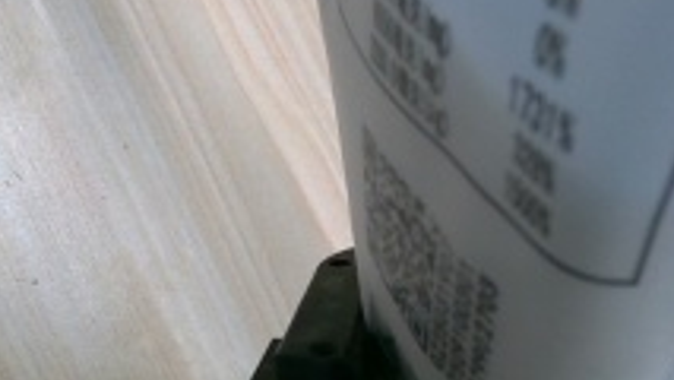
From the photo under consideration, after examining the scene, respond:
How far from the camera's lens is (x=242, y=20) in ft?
0.830

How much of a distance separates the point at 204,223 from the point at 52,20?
6.8 centimetres

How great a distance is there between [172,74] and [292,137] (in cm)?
4.3

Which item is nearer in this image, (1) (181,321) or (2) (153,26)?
(1) (181,321)

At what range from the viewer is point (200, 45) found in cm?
23.7

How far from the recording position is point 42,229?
0.595 feet

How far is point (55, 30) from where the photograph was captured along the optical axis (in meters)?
0.207

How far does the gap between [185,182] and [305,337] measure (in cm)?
14.0

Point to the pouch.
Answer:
[549,115]

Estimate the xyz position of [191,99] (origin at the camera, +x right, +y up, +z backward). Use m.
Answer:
(-0.044, 0.027, -0.225)

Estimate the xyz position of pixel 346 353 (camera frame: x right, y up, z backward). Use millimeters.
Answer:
(1, -18, -74)

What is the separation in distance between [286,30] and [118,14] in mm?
63

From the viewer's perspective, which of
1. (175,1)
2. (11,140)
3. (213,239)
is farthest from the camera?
(175,1)

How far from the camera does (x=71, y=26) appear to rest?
210 mm

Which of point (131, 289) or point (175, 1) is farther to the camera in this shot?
point (175, 1)

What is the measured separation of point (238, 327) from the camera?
0.201 meters

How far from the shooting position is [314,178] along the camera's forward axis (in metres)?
0.243

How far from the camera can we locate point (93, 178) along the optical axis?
195 mm
